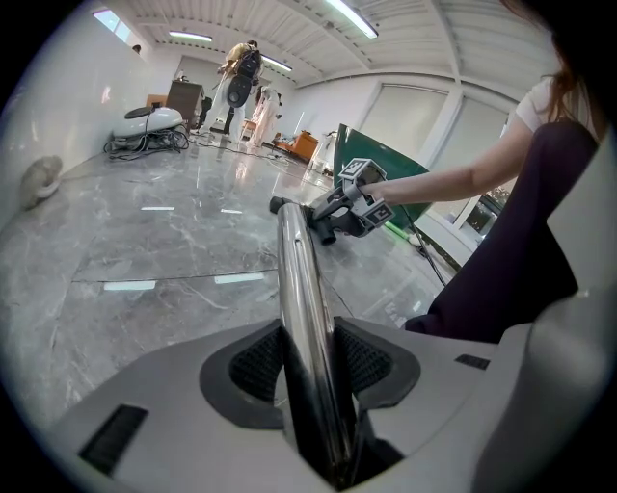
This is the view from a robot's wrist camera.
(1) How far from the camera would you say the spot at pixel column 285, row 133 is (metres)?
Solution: About 4.120 m
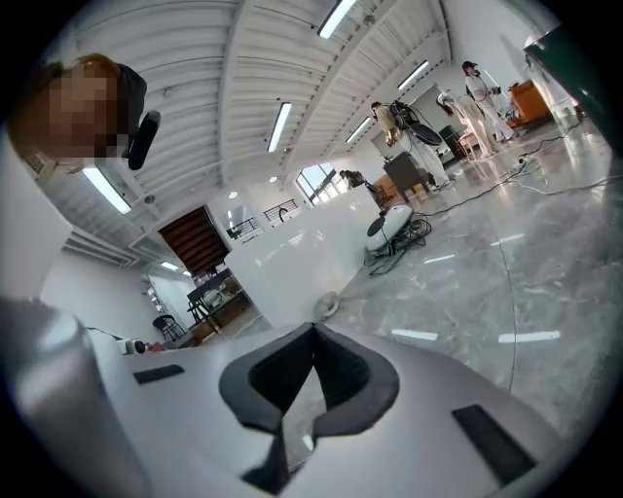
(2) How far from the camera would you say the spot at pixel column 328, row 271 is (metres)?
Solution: About 0.917 m
